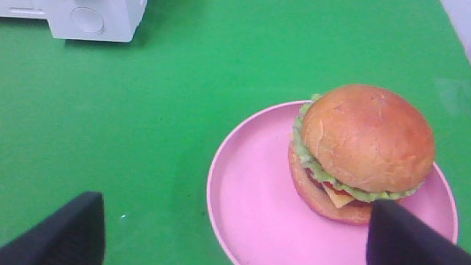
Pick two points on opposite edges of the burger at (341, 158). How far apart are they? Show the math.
True span ~ 11.8 cm
Endpoints: (296, 188), (417, 110)
Span in the image = sqrt((417 - 296)**2 + (188 - 110)**2) = 144 px
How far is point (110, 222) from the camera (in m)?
0.380
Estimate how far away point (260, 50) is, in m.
0.530
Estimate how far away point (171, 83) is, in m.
0.489
